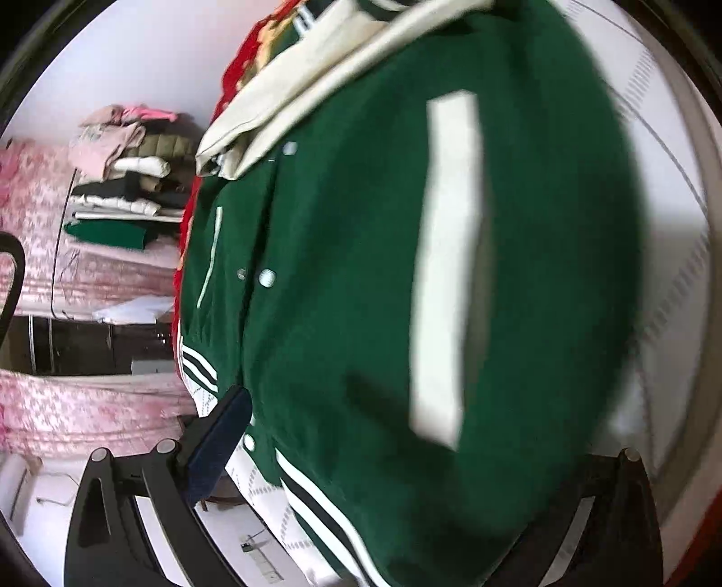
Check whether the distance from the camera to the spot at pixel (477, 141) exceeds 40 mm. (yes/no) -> yes
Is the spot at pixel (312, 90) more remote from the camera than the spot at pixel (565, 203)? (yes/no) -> yes
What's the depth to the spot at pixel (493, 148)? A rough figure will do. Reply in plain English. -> Relative to the camera, the spot at pixel (493, 148) sits at a depth of 92 mm.
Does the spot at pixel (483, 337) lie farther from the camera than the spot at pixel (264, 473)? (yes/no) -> no
